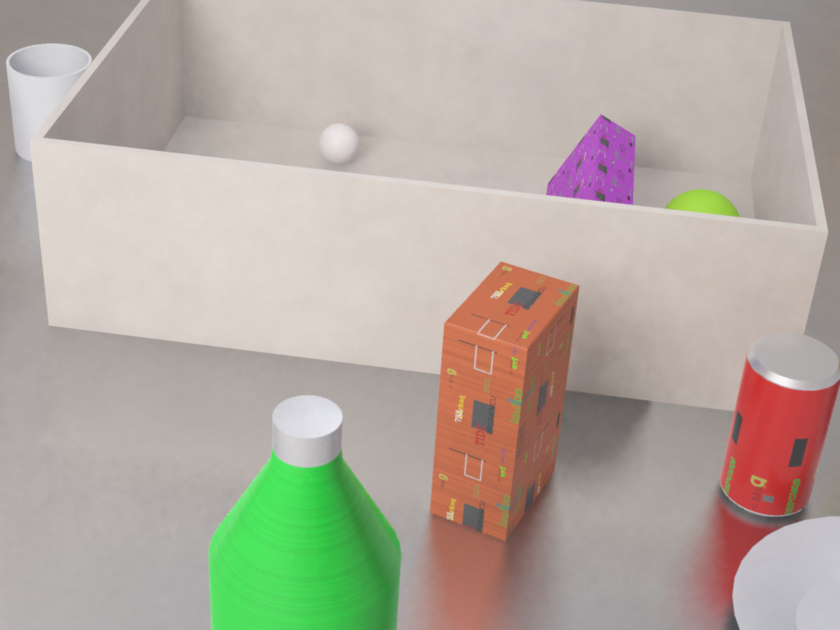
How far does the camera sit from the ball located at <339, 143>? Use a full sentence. In camera coordinates, the ball located at <339, 143> has a depth of 144.7 cm.
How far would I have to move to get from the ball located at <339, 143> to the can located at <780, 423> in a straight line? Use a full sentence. A straight line from the ball located at <339, 143> to the can located at <780, 423> would be 59.1 cm long.
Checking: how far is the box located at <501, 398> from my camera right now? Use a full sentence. The box located at <501, 398> sits 96.9 cm from the camera.
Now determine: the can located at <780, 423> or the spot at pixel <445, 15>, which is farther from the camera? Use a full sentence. Between the can located at <780, 423> and the spot at pixel <445, 15>, the more distant from the lens is the spot at pixel <445, 15>.
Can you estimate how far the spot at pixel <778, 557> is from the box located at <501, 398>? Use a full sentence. The box located at <501, 398> and the spot at pixel <778, 557> sit about 22.6 cm from each other.
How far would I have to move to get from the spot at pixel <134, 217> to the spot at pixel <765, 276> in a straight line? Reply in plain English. Straight-line distance, the spot at pixel <134, 217> to the spot at pixel <765, 276>: 48.5 cm.
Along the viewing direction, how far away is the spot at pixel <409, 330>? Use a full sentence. Looking through the camera, the spot at pixel <409, 330> is about 117.3 cm away.
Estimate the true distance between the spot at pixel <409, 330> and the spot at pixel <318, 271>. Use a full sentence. The spot at pixel <318, 271> lies at a distance from the spot at pixel <409, 330> of about 8.7 cm.
